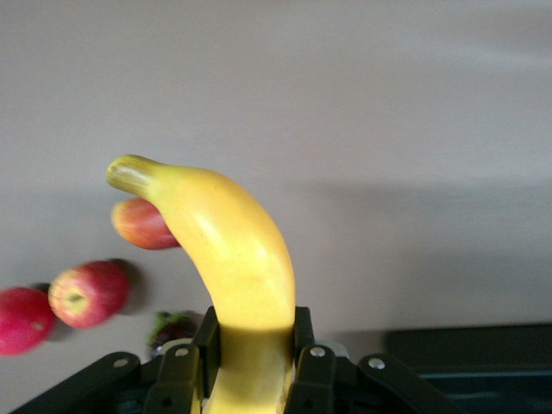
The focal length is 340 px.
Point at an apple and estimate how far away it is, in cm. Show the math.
Location: (89, 292)
Endpoints: (77, 266), (102, 321)
Size in pixels = √((102 - 77)² + (321 - 266)²) = 60 px
Actual size ≈ 6.6 cm
Distance = focal length · actual size / size in pixels = 340 · 6.6 / 60 = 37.4 cm
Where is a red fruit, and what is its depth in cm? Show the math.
Location: (28, 319)
Endpoints: (28, 288), (28, 351)
Size in pixels = 351 - 288 = 63 px
Actual size ≈ 7.1 cm
Distance = focal length · actual size / size in pixels = 340 · 7.1 / 63 = 38.3 cm
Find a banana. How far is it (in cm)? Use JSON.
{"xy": [235, 245], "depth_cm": 13.4}
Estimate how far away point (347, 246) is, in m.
0.371
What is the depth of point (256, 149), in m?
0.375
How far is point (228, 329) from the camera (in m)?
0.143
